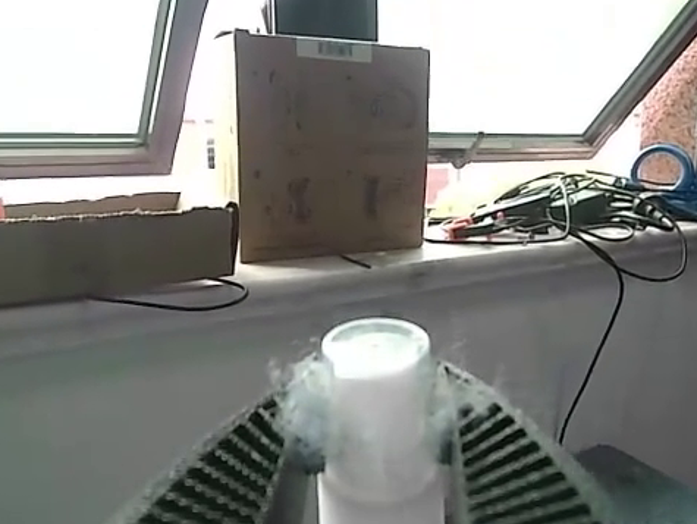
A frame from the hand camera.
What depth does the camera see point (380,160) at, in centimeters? 57.4 centimeters.
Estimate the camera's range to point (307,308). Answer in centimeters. 51.6 centimeters.
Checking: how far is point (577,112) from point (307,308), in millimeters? 981 millimeters.
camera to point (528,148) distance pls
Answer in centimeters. 125.5 centimeters.
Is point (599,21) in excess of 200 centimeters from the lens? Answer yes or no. No.
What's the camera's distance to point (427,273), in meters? 0.567 meters.
